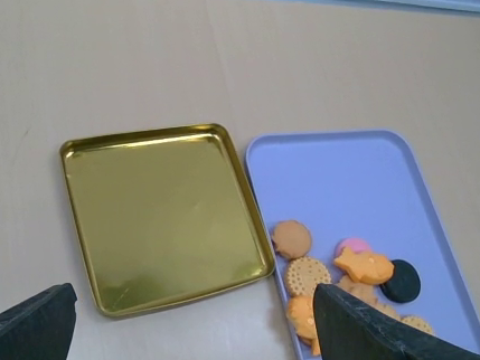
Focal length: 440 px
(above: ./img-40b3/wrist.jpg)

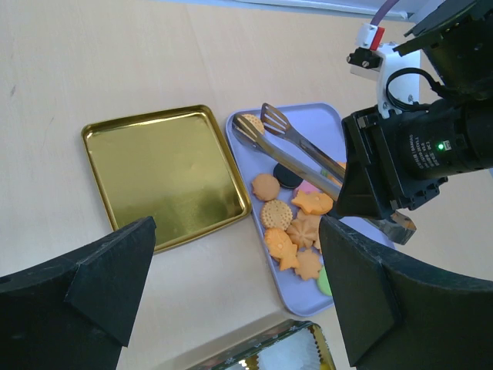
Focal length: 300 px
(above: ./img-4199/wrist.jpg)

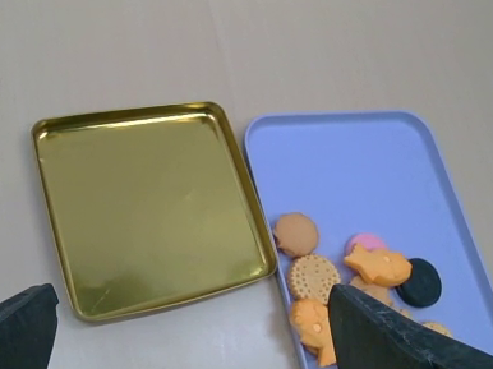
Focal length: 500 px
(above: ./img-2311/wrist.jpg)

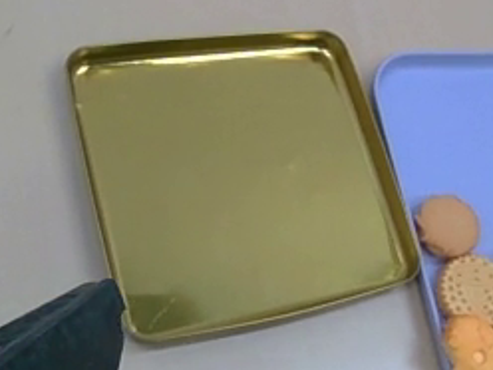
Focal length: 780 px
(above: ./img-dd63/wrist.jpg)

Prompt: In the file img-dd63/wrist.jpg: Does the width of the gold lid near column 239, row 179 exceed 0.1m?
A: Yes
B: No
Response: A

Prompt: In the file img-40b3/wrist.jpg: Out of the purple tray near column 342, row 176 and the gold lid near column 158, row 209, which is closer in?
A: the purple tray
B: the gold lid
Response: B

